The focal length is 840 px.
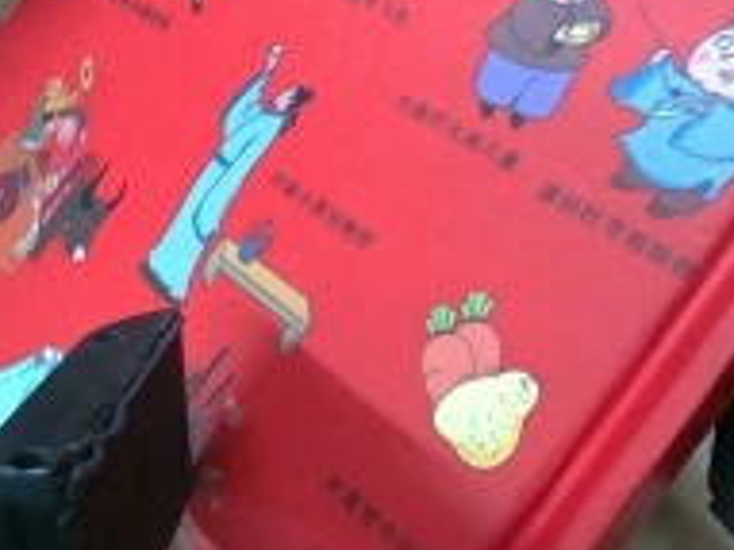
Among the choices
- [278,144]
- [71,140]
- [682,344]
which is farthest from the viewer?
[71,140]

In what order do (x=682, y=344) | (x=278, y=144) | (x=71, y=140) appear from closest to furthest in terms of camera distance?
(x=682, y=344) < (x=278, y=144) < (x=71, y=140)

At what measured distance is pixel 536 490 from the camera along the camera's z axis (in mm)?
74

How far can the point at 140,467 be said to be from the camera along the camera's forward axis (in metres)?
0.075

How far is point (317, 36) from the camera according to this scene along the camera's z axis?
0.344 ft

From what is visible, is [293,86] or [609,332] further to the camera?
[293,86]

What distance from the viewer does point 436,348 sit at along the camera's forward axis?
8.4 centimetres

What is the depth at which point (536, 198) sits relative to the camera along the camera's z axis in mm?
84

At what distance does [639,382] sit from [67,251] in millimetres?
87

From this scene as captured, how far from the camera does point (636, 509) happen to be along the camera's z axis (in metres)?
0.073

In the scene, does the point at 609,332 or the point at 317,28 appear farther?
the point at 317,28

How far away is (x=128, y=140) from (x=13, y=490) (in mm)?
74

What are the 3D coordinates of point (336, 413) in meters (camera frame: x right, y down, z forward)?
(-0.003, 0.015, 0.088)

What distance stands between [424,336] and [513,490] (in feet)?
0.060

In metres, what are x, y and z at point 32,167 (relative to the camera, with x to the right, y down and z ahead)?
(-0.056, -0.018, 0.141)

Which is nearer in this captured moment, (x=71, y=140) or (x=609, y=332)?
(x=609, y=332)

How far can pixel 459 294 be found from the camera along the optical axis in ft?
0.278

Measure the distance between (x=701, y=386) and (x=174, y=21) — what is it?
0.093 meters

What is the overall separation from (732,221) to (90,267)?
85 millimetres

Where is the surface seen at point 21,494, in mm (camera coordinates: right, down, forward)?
(-25, 16, 61)

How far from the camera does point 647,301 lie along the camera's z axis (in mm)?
75

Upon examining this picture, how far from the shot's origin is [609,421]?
0.072 meters

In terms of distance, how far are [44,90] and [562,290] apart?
107mm
